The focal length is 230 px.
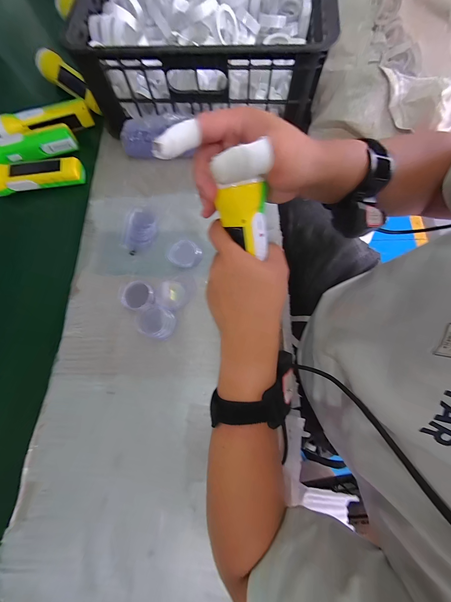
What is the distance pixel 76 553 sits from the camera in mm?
263

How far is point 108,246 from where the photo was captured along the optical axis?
0.382 m

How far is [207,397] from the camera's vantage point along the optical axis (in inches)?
12.47

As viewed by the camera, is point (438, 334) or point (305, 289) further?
point (305, 289)

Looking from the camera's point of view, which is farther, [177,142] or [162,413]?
[162,413]

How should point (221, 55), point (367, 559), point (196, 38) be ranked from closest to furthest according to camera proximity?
point (367, 559), point (221, 55), point (196, 38)

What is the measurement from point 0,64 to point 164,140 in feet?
3.036

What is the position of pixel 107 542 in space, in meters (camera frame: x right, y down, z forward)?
(-0.137, 0.282, 0.266)

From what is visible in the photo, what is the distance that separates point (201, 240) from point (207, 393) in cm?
23.7

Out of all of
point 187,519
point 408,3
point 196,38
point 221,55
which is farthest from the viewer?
point 408,3

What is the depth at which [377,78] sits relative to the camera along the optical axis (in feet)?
1.087

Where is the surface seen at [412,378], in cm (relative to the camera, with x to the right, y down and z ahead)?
(15.0, 6.2, 18.2)

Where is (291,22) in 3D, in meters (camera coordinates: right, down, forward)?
(0.133, -0.562, 0.460)

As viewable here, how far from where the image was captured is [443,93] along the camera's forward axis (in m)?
0.319

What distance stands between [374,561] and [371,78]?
1.801 feet

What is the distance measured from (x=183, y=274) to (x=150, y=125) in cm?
25.9

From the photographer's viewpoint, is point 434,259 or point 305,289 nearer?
point 434,259

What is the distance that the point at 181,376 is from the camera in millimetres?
322

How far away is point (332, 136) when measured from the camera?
42.3cm

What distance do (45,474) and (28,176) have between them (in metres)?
0.463

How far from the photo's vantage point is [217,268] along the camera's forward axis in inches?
8.63

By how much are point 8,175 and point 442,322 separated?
0.640 m

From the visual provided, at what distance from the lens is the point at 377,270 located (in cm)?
32.0
